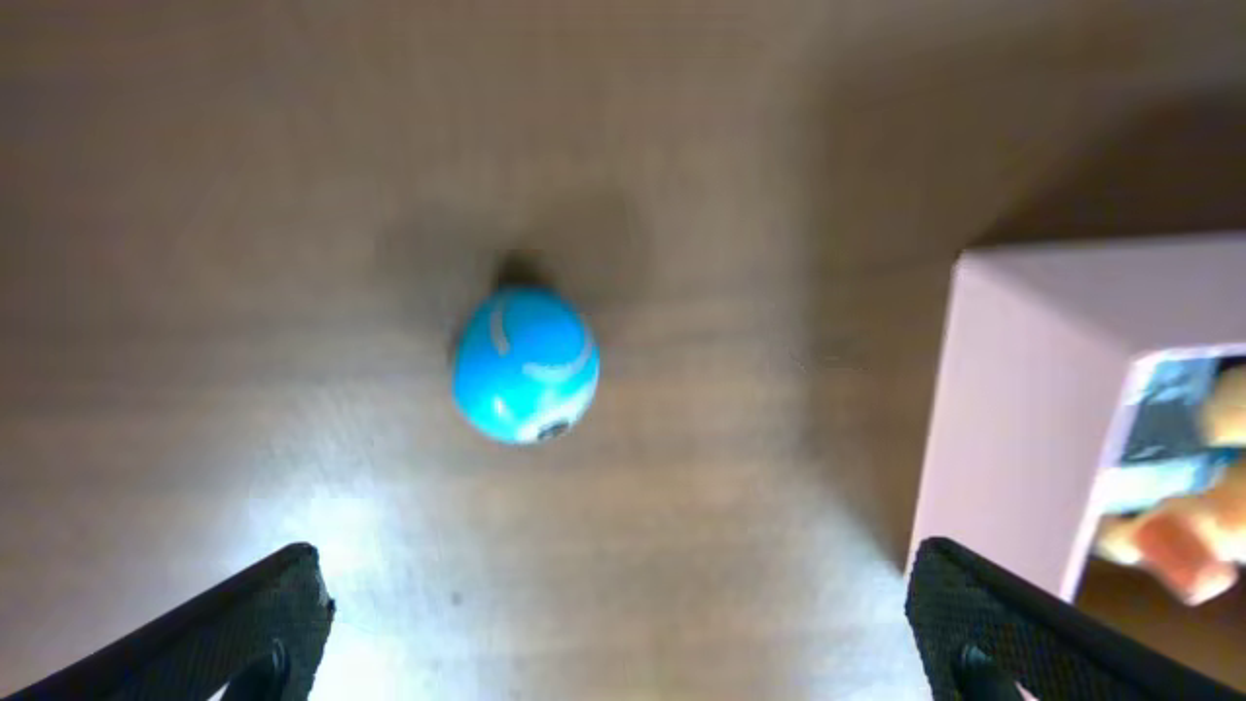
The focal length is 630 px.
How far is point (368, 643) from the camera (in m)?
0.36
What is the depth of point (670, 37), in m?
0.23
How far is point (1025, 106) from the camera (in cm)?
24.2
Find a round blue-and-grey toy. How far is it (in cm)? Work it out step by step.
Location: (526, 357)
Edge pixels: (470, 421), (577, 314)
Span in pixels = sqrt((577 - 470)^2 + (421 - 314)^2) = 151 px
True span ≈ 5.8 cm
Distance = focal length * true span / span in pixels = 630 * 5.8 / 151 = 24.2 cm
